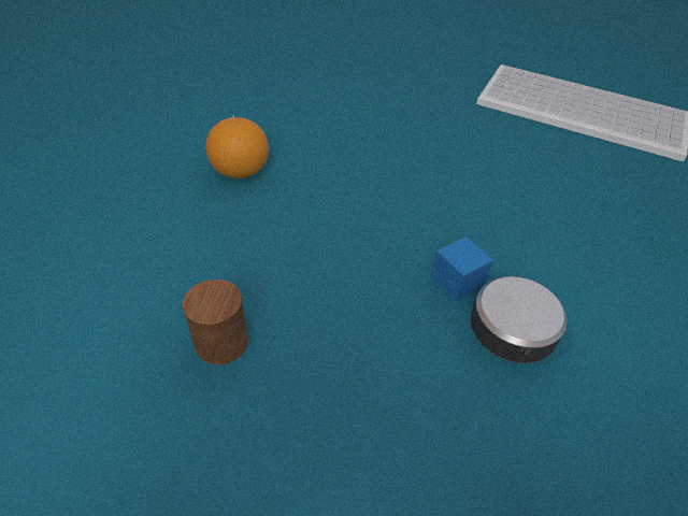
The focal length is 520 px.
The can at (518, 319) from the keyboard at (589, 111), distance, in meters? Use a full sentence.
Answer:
The straight-line distance between the can at (518, 319) and the keyboard at (589, 111) is 0.468 m.
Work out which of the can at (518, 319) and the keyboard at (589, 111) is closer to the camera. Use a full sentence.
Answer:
Between the can at (518, 319) and the keyboard at (589, 111), the one that comes first in depth is the can.
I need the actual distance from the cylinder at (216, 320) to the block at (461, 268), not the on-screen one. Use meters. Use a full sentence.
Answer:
The direct distance between the cylinder at (216, 320) and the block at (461, 268) works out to 0.242 m.
